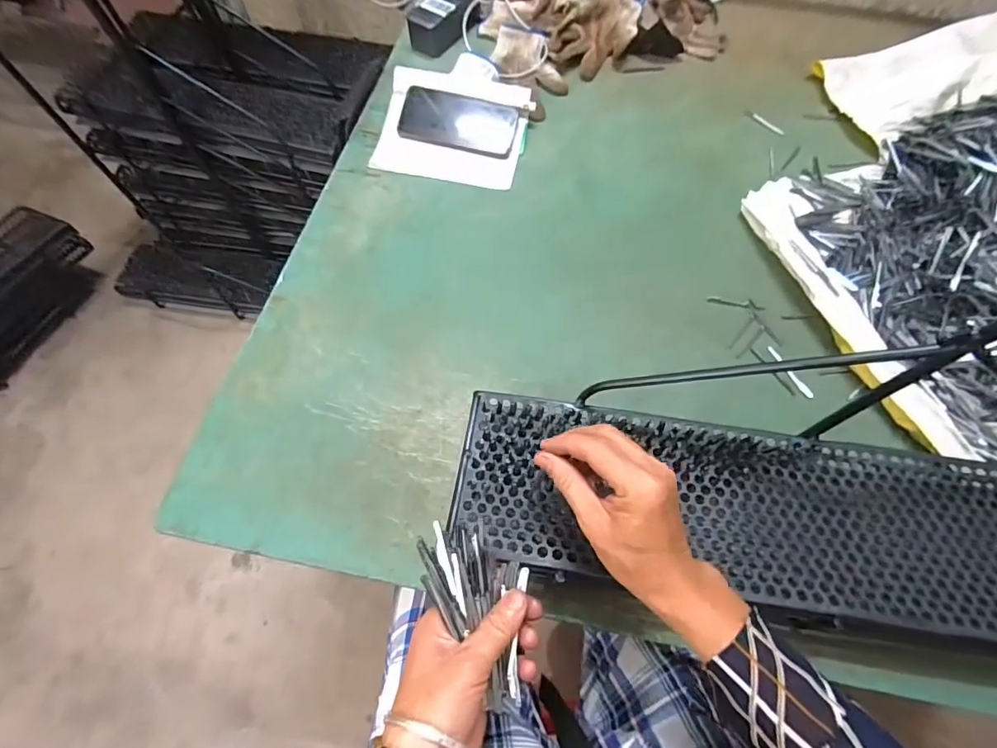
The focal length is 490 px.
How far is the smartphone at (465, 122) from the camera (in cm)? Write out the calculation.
Edge pixels: (401, 110), (515, 134)
Real size parallel to the image plane ≈ 16.7 cm
Size in the image = √((515 - 401)² + (134 - 110)²) = 116 px
Depth = focal length × real size / size in the image = 490 × 16.7 / 116 = 70.5 cm
